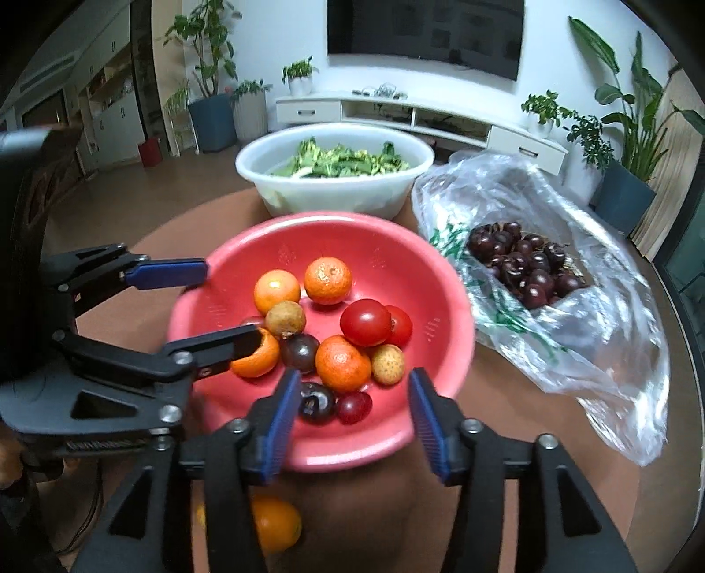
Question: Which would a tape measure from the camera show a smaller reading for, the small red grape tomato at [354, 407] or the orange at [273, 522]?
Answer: the orange

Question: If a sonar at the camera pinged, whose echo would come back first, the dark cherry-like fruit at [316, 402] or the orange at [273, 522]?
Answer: the orange

